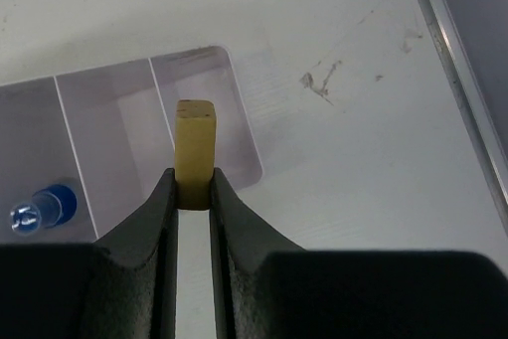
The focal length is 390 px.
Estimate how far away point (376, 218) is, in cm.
30.7
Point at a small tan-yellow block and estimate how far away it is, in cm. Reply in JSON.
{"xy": [196, 120], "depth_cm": 12.1}
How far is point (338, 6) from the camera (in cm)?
31.5
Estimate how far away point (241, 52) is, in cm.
32.0
